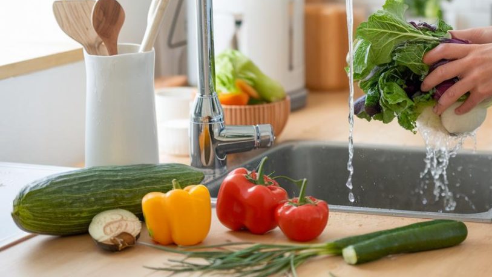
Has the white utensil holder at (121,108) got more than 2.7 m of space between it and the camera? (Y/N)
N
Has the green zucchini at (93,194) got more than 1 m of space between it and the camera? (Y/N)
Y
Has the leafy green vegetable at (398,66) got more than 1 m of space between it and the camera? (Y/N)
Y
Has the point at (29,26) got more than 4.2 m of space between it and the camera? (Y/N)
N
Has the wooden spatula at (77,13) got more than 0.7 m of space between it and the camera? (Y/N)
Y
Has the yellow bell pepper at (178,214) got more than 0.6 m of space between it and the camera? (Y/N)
Y
